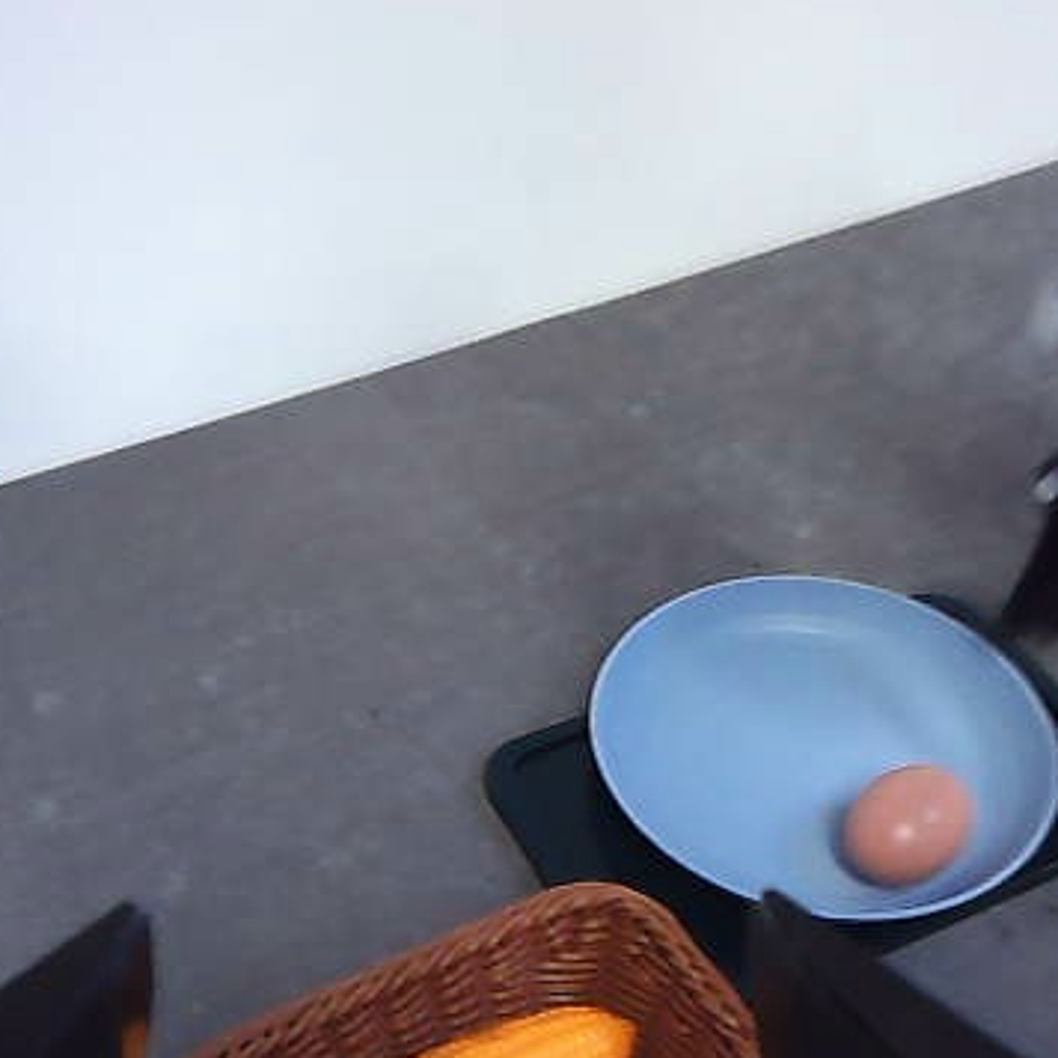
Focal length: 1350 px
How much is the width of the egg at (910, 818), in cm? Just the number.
5.9
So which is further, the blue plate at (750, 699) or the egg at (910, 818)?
blue plate
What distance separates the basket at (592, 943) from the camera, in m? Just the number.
0.504
